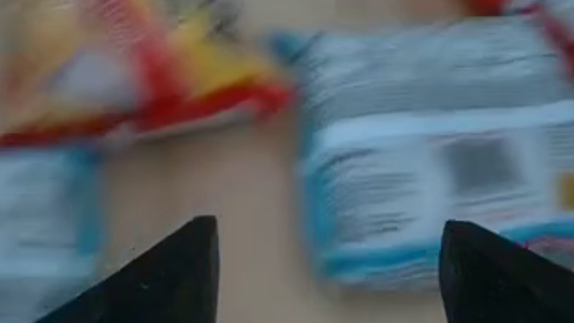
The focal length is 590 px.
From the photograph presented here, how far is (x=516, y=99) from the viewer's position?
0.240m

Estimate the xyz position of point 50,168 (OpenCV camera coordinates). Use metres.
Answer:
(-0.087, 0.003, 0.215)

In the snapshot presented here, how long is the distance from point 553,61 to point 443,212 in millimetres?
93

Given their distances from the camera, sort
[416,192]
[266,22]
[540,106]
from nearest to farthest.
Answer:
1. [416,192]
2. [540,106]
3. [266,22]

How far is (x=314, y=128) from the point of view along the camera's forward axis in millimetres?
228

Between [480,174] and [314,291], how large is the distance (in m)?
0.078

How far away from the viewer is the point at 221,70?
0.812ft

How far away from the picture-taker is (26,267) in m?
0.198

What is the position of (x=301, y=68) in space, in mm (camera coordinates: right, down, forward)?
(6, -38, 243)

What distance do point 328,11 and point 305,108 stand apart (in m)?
0.091

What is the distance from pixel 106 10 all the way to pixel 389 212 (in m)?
0.141

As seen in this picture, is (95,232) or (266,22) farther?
(266,22)

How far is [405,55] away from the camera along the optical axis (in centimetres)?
24.5

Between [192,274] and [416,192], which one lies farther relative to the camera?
[416,192]

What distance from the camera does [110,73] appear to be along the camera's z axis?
0.233m

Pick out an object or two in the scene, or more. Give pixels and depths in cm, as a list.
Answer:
- blue-and-white packet [454, 168]: 22.1 cm

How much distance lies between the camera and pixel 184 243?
0.302 ft

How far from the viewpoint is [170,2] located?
0.810 feet
